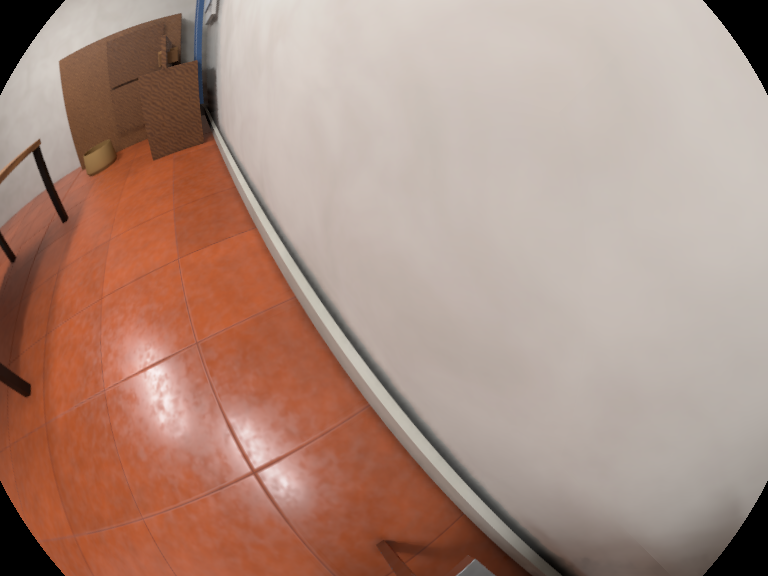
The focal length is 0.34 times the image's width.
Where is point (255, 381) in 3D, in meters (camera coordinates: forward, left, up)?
(0.744, 0.424, -0.308)

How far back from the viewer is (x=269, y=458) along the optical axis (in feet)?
1.977

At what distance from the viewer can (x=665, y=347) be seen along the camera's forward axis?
0.147 m

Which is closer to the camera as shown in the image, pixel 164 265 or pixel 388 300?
pixel 388 300

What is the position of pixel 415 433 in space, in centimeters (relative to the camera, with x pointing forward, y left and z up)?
(63.7, -8.7, -40.3)

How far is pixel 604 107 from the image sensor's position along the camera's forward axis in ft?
0.419

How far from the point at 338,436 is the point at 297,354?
12.24 inches

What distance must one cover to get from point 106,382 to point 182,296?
518 millimetres

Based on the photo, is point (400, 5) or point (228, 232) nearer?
point (400, 5)

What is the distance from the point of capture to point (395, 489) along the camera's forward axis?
0.616m

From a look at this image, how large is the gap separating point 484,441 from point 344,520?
0.477 metres

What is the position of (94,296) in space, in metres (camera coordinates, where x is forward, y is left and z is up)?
(0.704, 1.448, -0.043)

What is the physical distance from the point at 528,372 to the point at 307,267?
0.801m

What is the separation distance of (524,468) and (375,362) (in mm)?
508

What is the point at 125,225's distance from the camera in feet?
3.322

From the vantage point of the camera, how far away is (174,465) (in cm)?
48.3

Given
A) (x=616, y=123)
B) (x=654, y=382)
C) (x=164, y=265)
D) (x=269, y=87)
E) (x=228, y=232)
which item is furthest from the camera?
(x=228, y=232)

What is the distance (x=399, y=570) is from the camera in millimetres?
306

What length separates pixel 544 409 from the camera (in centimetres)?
31.2

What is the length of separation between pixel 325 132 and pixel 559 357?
0.594 meters

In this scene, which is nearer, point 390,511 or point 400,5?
point 400,5

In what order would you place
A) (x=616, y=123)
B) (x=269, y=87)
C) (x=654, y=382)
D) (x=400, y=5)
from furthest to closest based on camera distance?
(x=269, y=87), (x=400, y=5), (x=654, y=382), (x=616, y=123)

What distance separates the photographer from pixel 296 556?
1.373 feet
